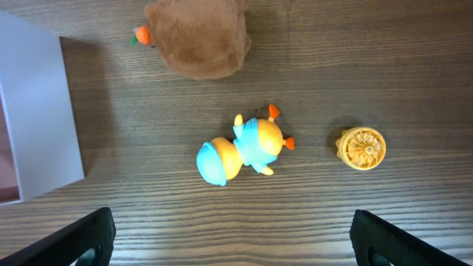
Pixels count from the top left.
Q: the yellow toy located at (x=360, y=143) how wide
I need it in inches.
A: 2.1
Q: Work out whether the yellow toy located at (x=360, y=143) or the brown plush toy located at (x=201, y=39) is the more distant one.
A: yellow toy
